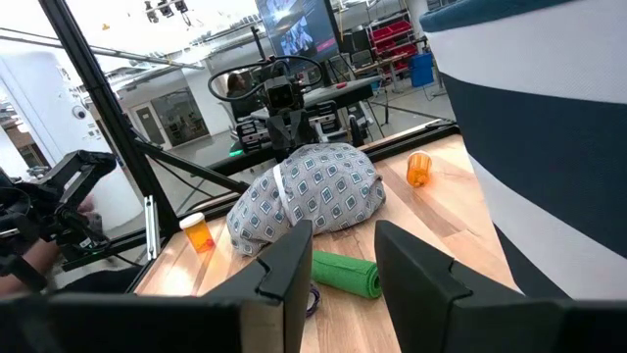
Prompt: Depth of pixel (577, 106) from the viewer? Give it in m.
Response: 0.113 m

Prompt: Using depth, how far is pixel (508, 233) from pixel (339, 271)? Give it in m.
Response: 0.192 m

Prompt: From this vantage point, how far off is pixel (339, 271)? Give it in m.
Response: 0.372 m

